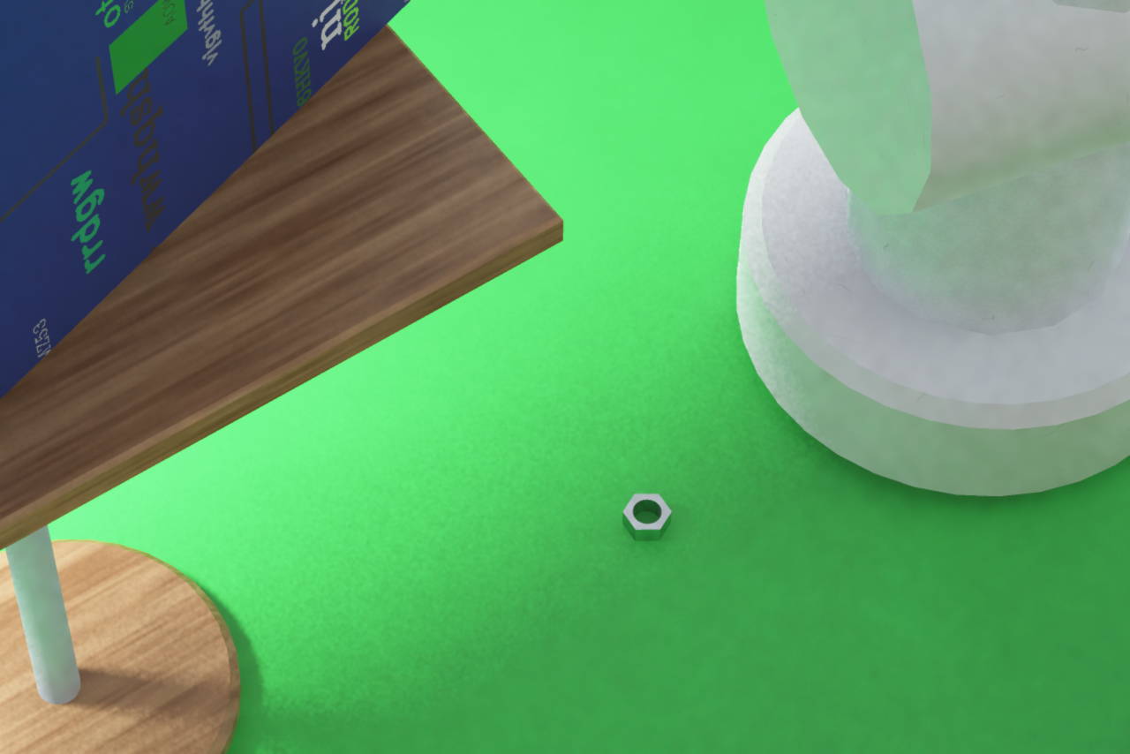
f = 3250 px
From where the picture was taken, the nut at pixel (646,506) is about 0.743 metres away.
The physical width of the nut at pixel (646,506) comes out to 0.011 metres.
